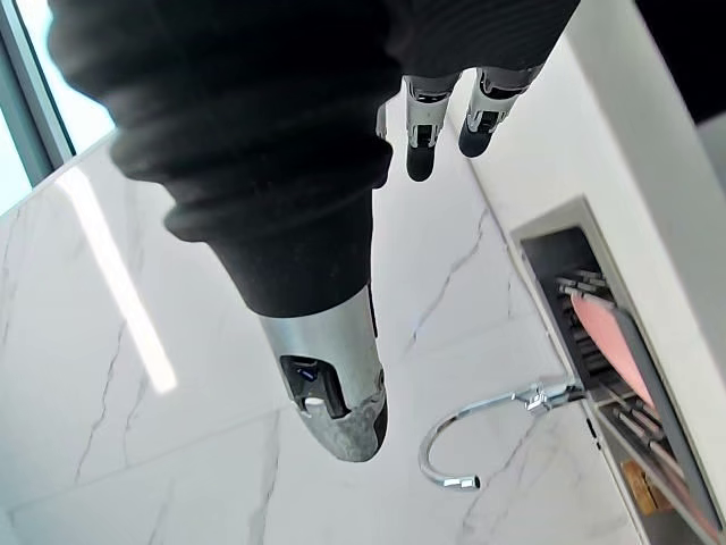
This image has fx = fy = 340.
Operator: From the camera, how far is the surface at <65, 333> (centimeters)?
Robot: 91.6
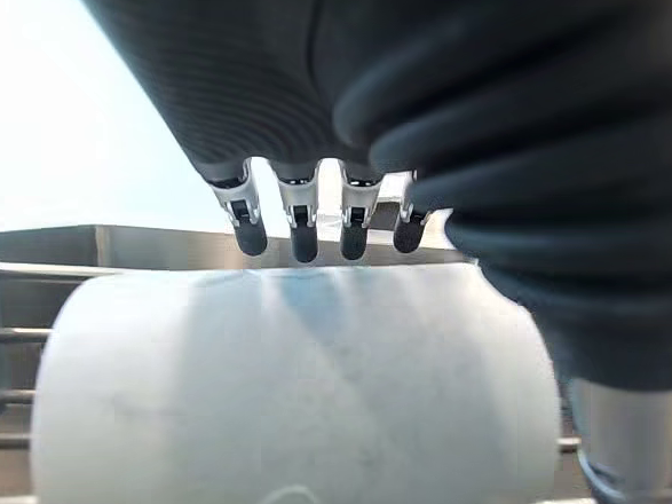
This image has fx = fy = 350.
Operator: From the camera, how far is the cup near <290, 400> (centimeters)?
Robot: 8.8
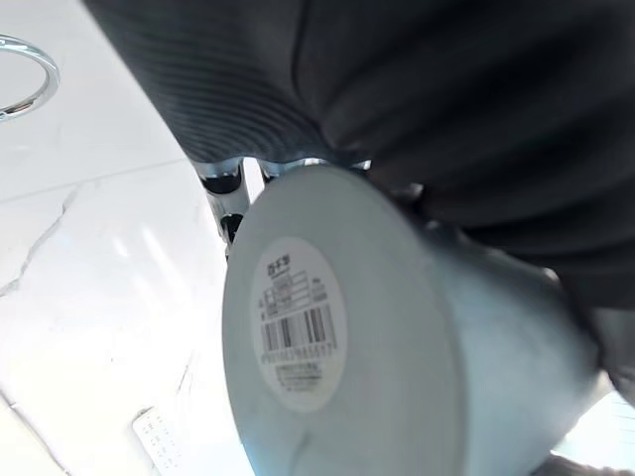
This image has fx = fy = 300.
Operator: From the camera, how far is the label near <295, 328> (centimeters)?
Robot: 8.1
